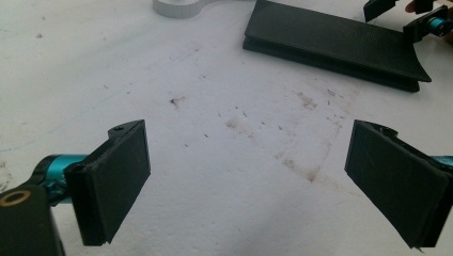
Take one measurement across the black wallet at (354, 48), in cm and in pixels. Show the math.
Actual size ~ 18.3 cm
Edges: (249, 21), (421, 66)
Size in pixels = sqrt((421 - 249)**2 + (66 - 21)**2) = 178 px
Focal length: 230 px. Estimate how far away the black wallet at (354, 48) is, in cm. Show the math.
Depth = focal length * actual size / size in pixels = 230 * 18.3 / 178 = 23.6 cm
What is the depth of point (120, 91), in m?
0.188
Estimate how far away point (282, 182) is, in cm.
15.5
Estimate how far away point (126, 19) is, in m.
0.255
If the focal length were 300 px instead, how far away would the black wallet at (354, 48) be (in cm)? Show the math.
Depth = focal length * actual size / size in pixels = 300 * 18.3 / 178 = 30.8 cm
